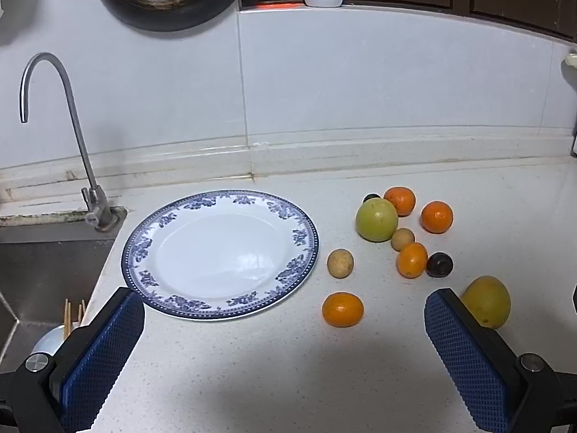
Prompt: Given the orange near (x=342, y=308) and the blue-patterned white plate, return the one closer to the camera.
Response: The orange is closer.

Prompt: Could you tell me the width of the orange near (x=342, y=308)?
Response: roughly 3.6cm

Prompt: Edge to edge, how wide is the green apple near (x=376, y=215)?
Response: Something like 4.8cm.

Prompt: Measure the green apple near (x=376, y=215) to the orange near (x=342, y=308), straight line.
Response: Roughly 13.0cm in a straight line.

